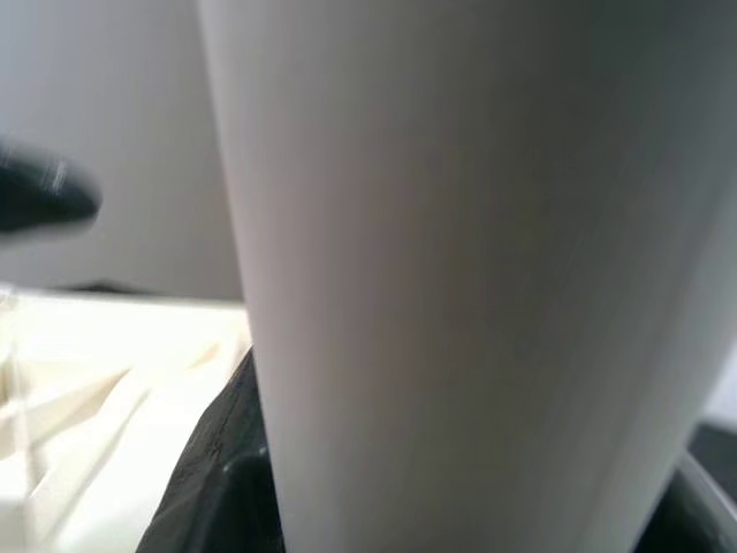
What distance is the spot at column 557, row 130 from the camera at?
That's 46 mm.
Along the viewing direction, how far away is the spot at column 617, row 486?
67 mm, roughly.
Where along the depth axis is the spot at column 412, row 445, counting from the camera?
Roughly 60 mm from the viewpoint.
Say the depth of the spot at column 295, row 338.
Close to 61 mm.
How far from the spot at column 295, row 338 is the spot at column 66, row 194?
Somewhere around 132 mm.
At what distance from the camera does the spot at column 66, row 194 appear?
152 mm or so.
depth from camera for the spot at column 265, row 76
Roughly 52 mm.
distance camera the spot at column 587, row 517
That's 67 mm.
